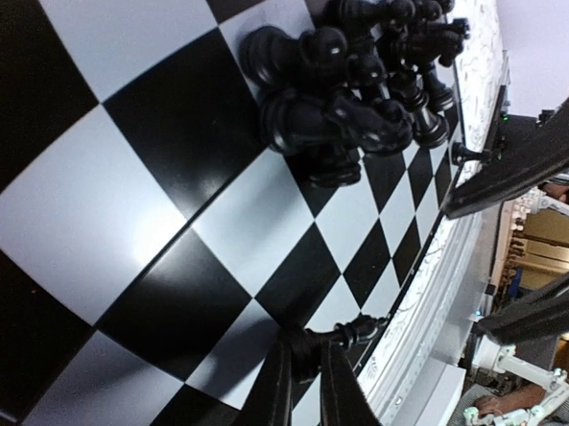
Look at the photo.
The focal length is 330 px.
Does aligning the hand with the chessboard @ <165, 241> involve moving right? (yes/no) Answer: no
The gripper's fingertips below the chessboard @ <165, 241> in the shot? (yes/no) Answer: yes
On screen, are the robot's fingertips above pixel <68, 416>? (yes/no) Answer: yes
